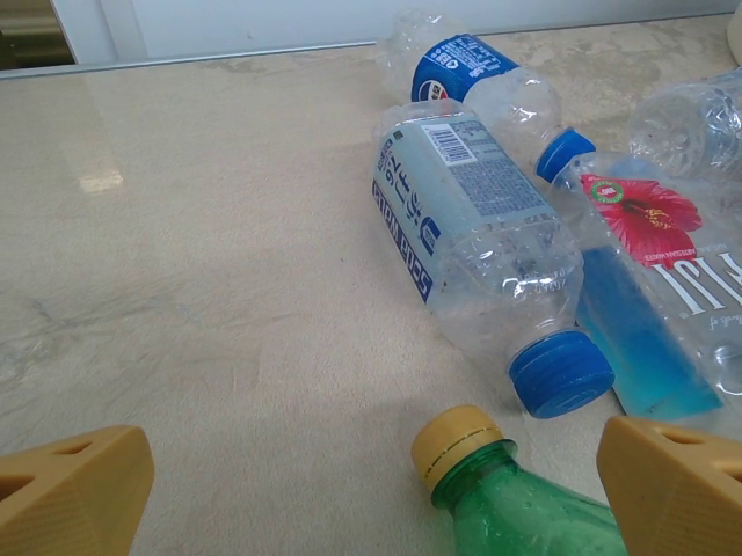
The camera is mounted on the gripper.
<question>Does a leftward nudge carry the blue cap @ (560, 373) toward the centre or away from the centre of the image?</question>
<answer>Toward the centre</answer>
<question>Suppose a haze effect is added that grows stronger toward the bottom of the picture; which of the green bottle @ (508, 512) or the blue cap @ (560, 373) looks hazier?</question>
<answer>The green bottle</answer>
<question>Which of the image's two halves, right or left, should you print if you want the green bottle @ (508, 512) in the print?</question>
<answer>Right</answer>
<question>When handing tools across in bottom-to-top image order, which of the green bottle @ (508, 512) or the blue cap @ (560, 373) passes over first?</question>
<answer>The green bottle</answer>
